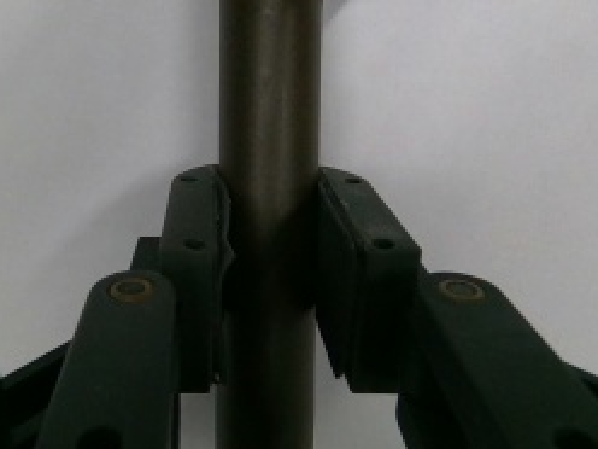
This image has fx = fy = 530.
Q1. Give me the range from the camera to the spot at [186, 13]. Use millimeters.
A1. 103

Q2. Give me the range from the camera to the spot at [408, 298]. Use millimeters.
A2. 76

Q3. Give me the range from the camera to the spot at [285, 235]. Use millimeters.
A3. 85

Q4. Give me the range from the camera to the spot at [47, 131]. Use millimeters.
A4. 102

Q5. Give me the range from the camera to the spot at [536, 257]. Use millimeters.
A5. 122

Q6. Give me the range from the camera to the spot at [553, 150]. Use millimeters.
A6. 118

